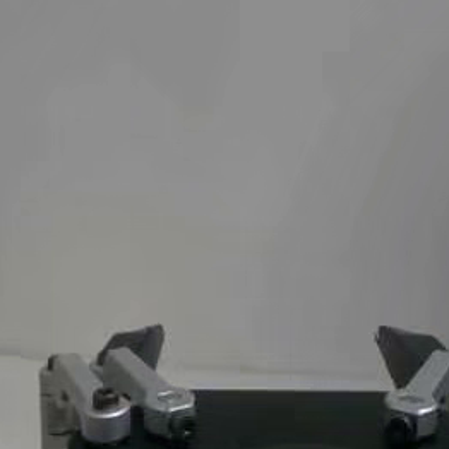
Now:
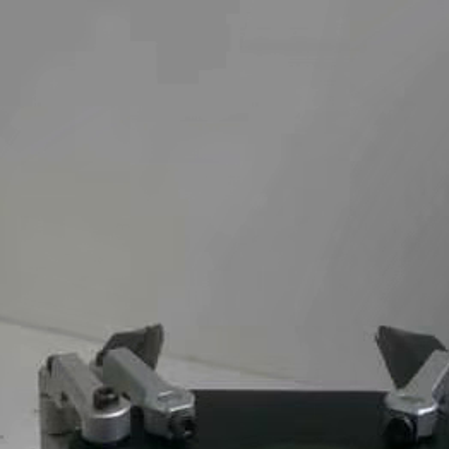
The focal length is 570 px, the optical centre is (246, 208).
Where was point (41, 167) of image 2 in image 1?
[80, 213]
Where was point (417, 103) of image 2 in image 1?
[421, 105]
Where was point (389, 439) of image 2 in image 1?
on the gripper
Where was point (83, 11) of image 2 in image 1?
[99, 64]
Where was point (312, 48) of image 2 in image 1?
[316, 69]
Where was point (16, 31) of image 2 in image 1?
[40, 91]
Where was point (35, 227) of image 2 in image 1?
[81, 269]
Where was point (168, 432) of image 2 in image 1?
on the gripper
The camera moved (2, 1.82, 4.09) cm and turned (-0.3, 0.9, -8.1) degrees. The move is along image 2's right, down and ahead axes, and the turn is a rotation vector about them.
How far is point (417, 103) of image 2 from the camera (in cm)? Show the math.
In image 1: (421, 105)
Lens distortion: small
With the camera's turn undone = (421, 105) rotated by (0.3, -0.9, 8.1) degrees = (424, 127)
Parallax in y = 127 - 103 = 24 px
Pixels from centre = 127 - 208 = -81 px
Depth = (focal length * move down - pixels from centre * move ahead) / parallax = (570 * 1.82 - (-81) * 4.09) / 24 = (1037.4 - (-331.29)) / 24 = 1368.69 / 24 = 57.0 cm
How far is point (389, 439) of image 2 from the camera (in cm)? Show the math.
In image 1: it moves with the camera, so can't triangulate
Estimated depth ≈ 14.9 cm
